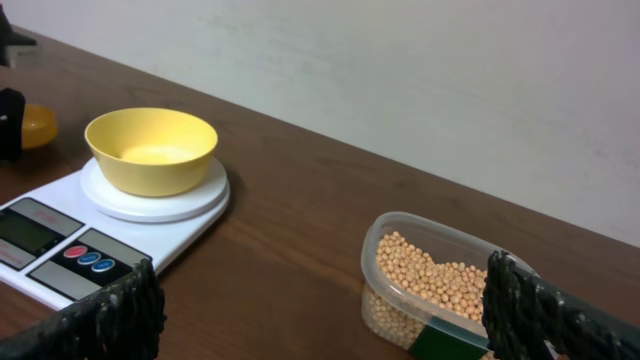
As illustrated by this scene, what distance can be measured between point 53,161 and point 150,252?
0.22 metres

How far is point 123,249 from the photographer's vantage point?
272mm

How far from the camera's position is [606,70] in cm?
44.8

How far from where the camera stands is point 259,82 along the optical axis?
619 mm

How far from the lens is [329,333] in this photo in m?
0.27

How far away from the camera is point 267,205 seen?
0.40 meters

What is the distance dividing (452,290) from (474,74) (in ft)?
1.21

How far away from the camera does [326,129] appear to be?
0.62 m

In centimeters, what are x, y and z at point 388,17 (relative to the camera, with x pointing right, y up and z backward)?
(11.1, 25.1, -50.4)

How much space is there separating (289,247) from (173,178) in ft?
0.45

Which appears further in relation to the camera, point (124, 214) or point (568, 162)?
point (568, 162)

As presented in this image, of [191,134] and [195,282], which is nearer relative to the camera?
[195,282]

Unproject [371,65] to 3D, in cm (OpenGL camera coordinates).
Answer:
(9.1, 18.9, -54.2)

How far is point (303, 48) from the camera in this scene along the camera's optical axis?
0.56 meters

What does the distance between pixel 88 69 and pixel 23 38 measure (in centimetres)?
36.2

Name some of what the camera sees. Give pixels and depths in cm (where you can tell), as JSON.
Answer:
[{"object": "pale wall", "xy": [401, 81], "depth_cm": 53.8}, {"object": "clear tub", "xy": [385, 315]}]

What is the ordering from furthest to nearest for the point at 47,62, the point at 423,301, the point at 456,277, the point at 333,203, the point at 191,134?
the point at 47,62, the point at 333,203, the point at 191,134, the point at 456,277, the point at 423,301

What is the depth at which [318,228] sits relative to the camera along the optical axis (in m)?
0.38
